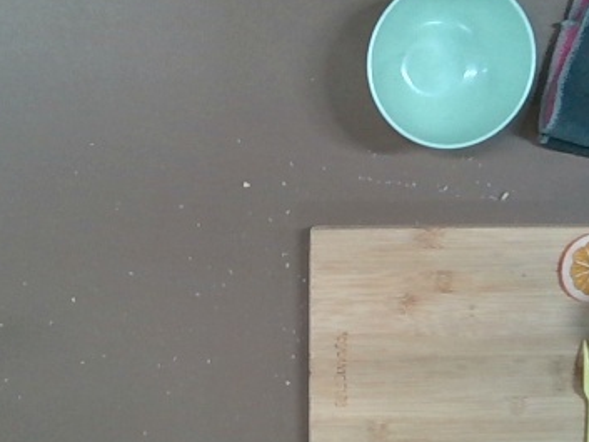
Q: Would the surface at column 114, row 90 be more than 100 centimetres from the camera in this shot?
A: No.
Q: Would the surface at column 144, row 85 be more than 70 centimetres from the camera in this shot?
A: No.
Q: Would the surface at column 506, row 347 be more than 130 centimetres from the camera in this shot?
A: No.
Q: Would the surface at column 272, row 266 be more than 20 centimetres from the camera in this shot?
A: Yes.
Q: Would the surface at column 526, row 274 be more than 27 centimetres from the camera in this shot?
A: Yes.
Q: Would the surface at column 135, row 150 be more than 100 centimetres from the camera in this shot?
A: No.
